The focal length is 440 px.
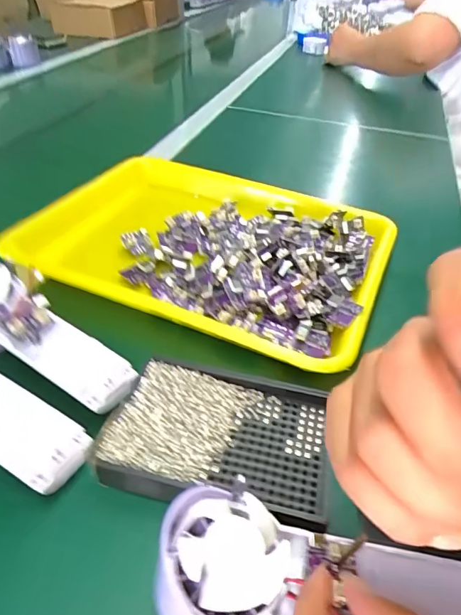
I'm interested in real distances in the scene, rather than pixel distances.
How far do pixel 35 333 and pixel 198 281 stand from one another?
0.458 ft

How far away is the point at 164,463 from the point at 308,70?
1199 mm

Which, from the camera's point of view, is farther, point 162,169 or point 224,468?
point 162,169

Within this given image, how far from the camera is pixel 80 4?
121.0cm

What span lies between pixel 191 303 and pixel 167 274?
3.8cm

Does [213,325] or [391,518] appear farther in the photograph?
[213,325]

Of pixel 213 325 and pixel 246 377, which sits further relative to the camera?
pixel 213 325

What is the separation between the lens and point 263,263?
0.39m

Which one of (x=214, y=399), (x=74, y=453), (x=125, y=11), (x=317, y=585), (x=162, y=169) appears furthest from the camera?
(x=125, y=11)

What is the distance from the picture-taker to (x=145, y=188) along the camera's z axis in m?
0.54

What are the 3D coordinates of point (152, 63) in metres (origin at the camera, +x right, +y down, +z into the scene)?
(-0.233, -0.727, 1.319)

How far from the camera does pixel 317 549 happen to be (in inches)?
8.62

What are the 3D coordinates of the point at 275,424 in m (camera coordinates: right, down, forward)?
(0.030, 0.077, 0.289)

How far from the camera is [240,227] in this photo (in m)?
0.45

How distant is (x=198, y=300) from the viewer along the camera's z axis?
1.237 feet

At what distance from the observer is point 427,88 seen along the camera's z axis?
0.98 meters

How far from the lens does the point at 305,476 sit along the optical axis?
26.2 centimetres

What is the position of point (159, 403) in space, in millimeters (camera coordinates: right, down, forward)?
(-46, 62, 285)

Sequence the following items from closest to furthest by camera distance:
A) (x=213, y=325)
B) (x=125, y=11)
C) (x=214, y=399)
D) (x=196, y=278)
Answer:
(x=214, y=399) → (x=213, y=325) → (x=196, y=278) → (x=125, y=11)

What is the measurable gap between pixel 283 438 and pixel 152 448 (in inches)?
3.26

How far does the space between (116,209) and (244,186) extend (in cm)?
15.5

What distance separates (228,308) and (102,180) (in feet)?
0.86

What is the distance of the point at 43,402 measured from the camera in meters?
0.28
